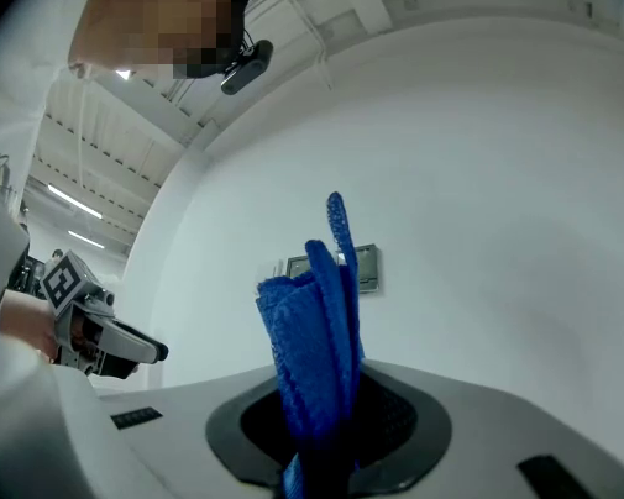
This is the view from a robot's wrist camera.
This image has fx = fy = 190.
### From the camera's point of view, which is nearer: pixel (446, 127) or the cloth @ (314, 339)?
the cloth @ (314, 339)

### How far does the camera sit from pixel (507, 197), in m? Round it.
0.21 meters

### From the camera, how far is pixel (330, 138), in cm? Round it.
61 centimeters

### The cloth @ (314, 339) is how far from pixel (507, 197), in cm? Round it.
38 centimeters

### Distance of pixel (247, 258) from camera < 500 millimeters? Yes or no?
no

